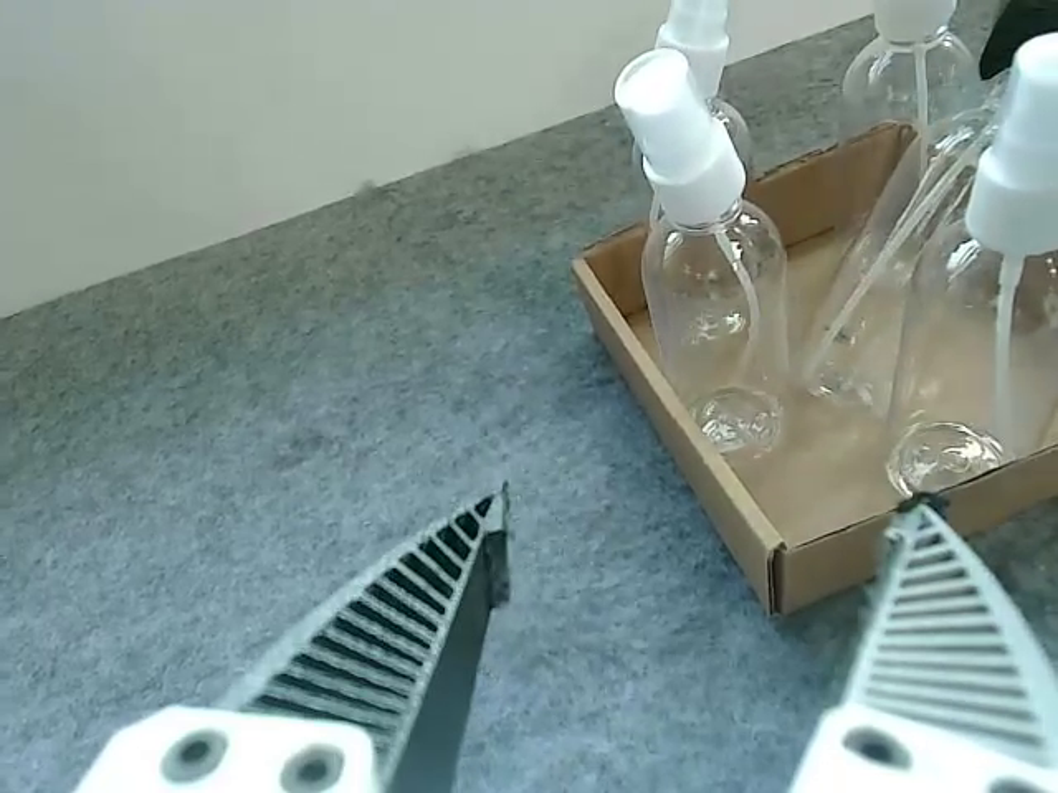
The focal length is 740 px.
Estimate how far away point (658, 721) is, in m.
0.214
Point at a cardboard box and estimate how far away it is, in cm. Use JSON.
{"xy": [802, 519], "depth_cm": 24.3}
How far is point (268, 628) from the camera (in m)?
0.267
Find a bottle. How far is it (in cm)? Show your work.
Location: (714, 256)
Edges: (642, 265), (781, 244)
Apparent span = √((781 - 642)² + (265 - 244)²) = 141 px
Physical span ≈ 4.1 cm
Depth = focal length · physical span / apparent span = 740 · 4.1 / 141 = 21.5 cm
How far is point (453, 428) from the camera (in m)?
0.309
